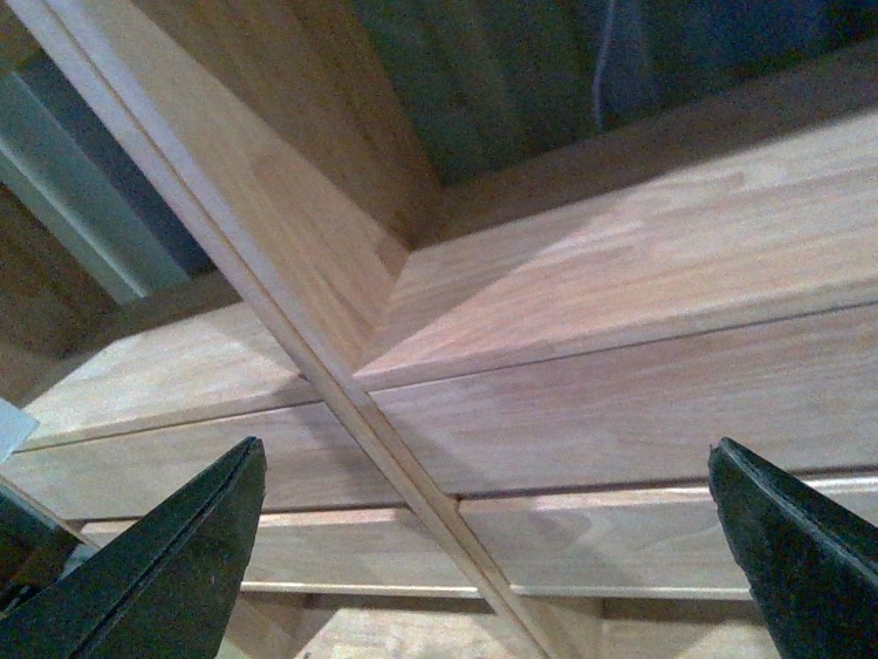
The fingertips would draw level with the divider at <276, 288> after a forward move of 10 inches.
The range from the camera to the drawer fronts at <645, 413> is 14 inches.
The drawer fronts at <645, 413> are positioned to the gripper's right.
The sideways correction needed to align the end effector with the divider at <276, 288> is 5 inches left.
